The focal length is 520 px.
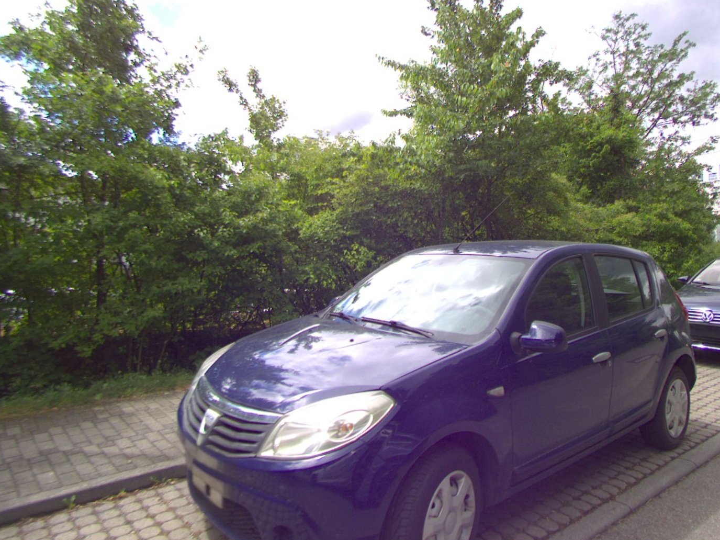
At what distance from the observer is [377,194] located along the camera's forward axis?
903cm

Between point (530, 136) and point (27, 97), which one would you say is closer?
point (27, 97)

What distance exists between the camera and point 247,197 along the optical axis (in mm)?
7510

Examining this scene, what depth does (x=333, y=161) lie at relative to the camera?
346 inches

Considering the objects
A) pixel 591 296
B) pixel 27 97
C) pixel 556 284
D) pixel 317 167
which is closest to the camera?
pixel 591 296

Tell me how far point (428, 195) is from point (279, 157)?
3183 millimetres

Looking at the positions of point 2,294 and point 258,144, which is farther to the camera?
point 258,144

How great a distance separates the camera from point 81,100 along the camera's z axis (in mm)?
5681

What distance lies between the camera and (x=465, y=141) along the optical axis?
8582mm

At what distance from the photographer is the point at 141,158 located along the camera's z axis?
24.0ft

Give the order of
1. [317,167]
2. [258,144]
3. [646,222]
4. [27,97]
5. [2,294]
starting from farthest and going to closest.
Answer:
[646,222]
[258,144]
[317,167]
[2,294]
[27,97]

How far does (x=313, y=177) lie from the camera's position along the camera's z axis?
9.48 metres

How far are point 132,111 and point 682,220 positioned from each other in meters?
14.3

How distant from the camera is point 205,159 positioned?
8045 mm

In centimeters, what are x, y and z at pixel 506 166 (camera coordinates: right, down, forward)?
(279, -188, 968)

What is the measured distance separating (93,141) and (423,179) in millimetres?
5623

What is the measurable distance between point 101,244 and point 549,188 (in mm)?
8470

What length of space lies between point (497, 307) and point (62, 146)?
5801mm

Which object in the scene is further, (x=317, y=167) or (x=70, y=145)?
(x=317, y=167)

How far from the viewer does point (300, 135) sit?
12937 mm

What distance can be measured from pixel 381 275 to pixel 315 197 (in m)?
6.64

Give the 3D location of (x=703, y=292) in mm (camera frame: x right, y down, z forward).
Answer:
(4421, 278, 6561)

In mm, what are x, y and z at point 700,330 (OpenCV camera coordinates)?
(4450, 761, 6694)
